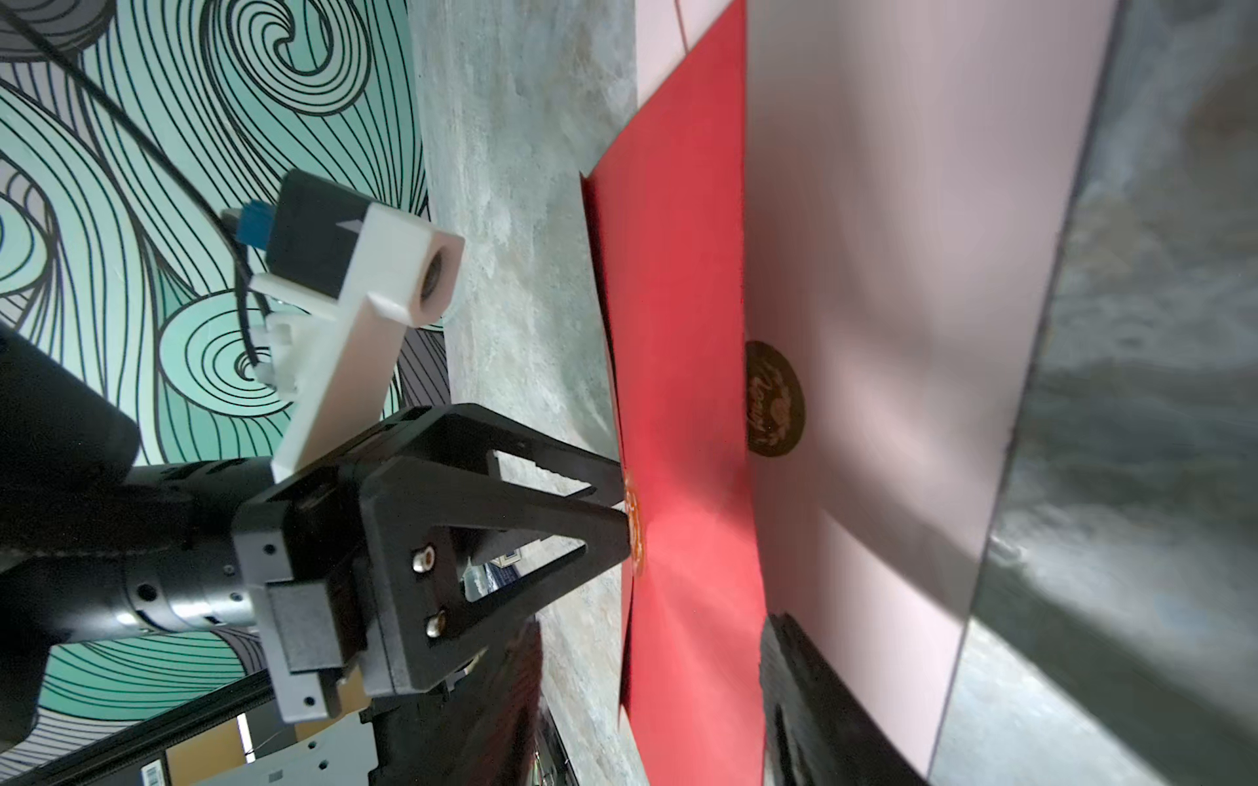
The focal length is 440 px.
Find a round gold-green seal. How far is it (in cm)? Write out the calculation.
Position in the image: (775, 394)
Endpoints: (775, 348), (776, 455)
Apparent size = √((776 - 775)² + (455 - 348)²) = 107 px
Actual size ≈ 2.8 cm
Distance = focal length · actual size / apparent size = 440 · 2.8 / 107 = 11.5 cm
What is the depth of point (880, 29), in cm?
7.8
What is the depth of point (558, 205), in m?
0.20
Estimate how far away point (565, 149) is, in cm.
18.6
